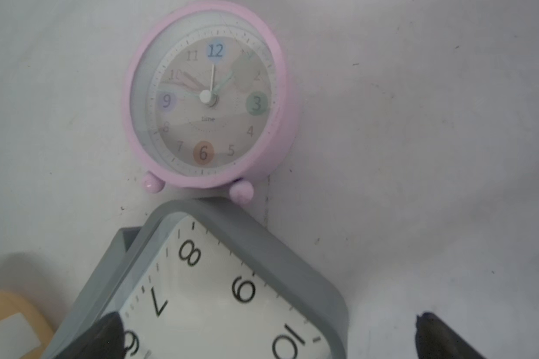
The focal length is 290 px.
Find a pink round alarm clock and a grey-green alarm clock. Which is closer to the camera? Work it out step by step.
Pink round alarm clock: pixel (210, 100), depth ≈ 14.2 cm
Grey-green alarm clock: pixel (236, 318), depth ≈ 11.4 cm
Comparison: 11.4 < 14.2
Answer: grey-green alarm clock
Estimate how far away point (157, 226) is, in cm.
12.7
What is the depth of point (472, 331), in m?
0.128
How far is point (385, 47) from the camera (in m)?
0.150
